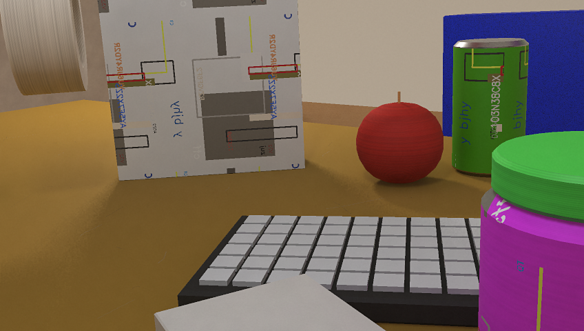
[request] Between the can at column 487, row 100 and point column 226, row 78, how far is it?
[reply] 24.5 cm
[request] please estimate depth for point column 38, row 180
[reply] 65.2 cm
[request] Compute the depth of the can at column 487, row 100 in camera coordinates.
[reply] 55.8 cm
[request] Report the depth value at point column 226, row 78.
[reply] 61.5 cm
